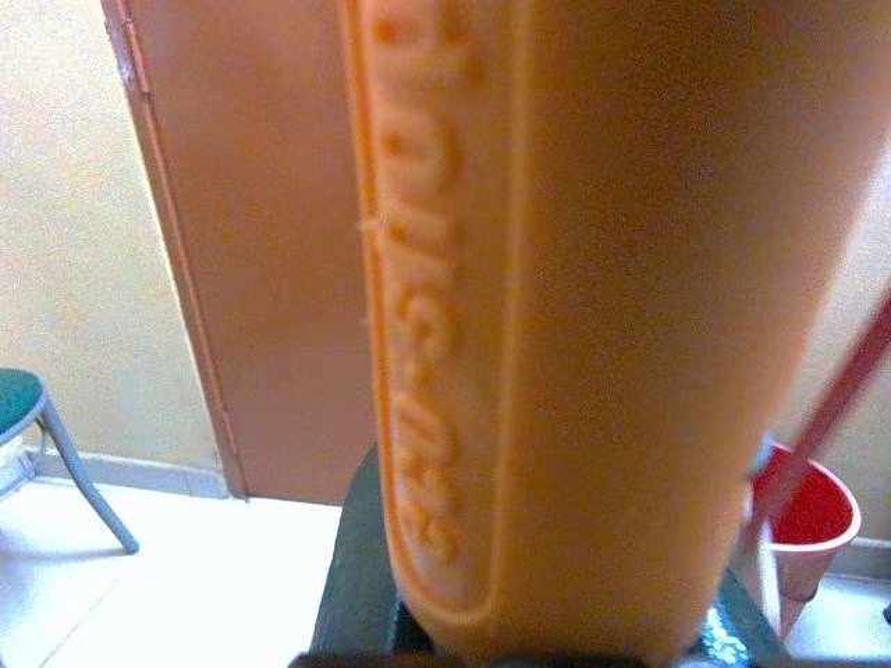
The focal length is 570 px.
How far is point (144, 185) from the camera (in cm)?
101.5
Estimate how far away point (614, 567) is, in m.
0.062
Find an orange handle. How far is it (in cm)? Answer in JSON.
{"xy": [585, 308], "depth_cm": 5.2}
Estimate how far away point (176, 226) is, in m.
1.017
